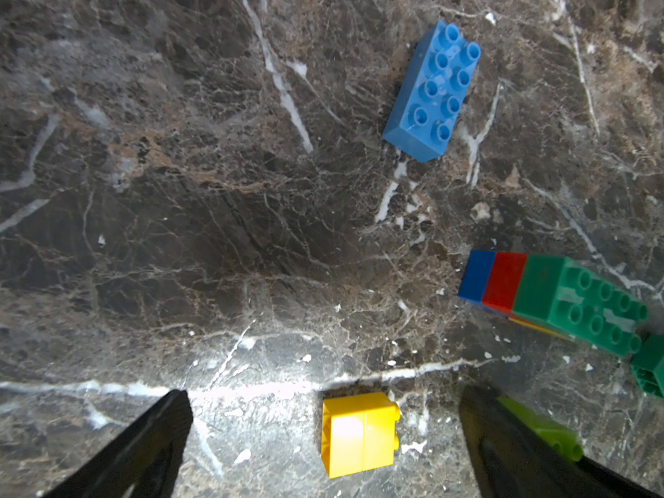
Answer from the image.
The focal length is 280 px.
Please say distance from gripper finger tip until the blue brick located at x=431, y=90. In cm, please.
15.2 cm
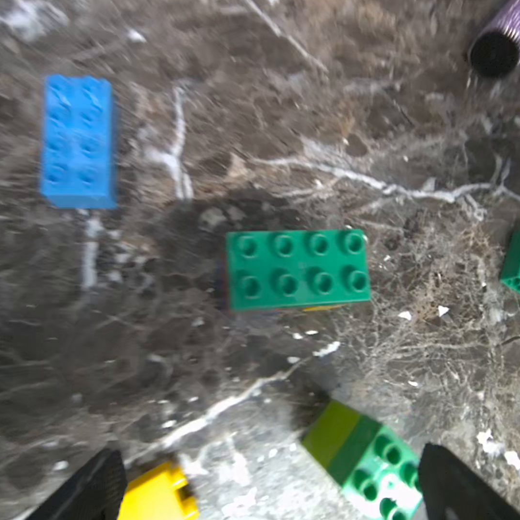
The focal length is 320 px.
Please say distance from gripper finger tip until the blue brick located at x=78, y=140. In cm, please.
17.3 cm
